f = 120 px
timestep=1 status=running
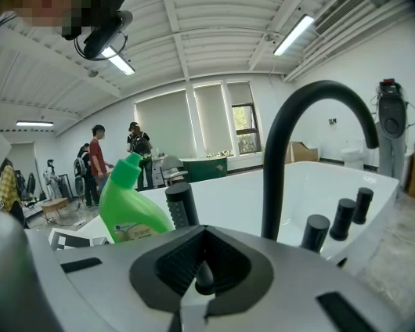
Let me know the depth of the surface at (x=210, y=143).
317 centimetres.
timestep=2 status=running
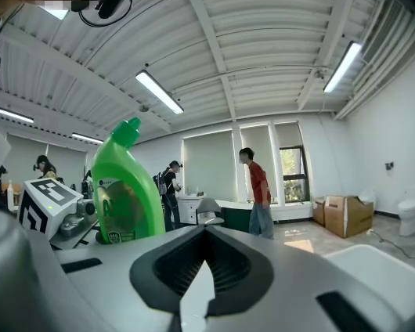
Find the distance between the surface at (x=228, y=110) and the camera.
279 centimetres.
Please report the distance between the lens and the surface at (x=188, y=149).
347 centimetres.
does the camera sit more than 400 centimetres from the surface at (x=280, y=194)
No.
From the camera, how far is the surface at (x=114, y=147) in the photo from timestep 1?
291 centimetres.
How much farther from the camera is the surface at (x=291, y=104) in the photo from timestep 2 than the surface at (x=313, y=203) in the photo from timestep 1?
173 centimetres.
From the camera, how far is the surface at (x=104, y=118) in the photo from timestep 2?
240 centimetres.
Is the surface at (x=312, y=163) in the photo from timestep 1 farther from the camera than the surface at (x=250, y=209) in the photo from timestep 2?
No.
